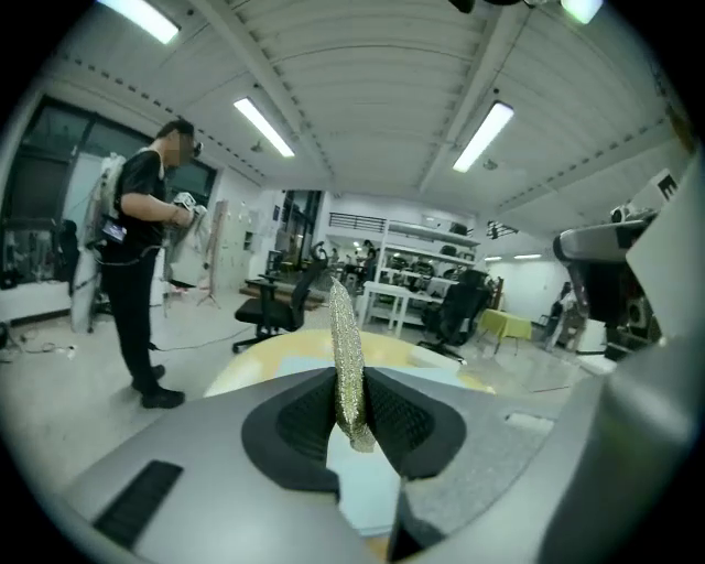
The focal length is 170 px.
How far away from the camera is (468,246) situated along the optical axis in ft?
11.099

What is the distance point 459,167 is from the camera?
1.988m

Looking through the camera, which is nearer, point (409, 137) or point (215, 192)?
point (409, 137)

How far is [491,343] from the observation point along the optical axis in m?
2.994

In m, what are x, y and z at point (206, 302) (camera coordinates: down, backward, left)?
(0.330, -2.450, 2.697)

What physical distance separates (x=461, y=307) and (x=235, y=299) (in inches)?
155.25

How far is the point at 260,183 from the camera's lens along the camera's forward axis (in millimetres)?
3963

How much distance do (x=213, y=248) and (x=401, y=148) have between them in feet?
12.423

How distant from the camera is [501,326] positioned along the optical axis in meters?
2.385

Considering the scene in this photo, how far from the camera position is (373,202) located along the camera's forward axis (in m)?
6.072

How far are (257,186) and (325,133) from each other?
290.6 centimetres

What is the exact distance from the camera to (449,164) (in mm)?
2468

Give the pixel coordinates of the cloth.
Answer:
(347, 354)

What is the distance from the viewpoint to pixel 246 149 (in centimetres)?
260.6

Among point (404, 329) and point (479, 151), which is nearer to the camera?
point (479, 151)

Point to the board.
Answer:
(369, 497)

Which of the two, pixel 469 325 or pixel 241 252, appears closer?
pixel 469 325

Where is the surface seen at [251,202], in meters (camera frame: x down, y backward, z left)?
(-2.309, -3.987, 2.895)

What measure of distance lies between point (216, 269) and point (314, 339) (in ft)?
11.445
